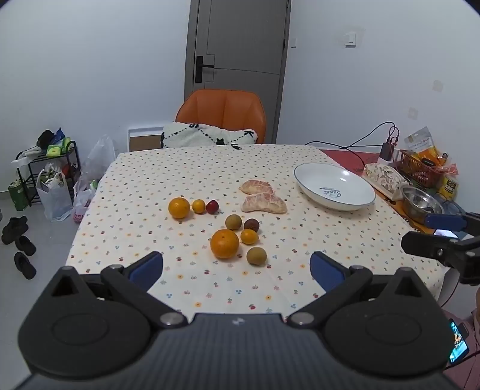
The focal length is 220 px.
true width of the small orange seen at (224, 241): 1.6in.
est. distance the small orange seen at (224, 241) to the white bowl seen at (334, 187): 14.2in.
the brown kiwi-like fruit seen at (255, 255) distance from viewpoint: 12.1in.
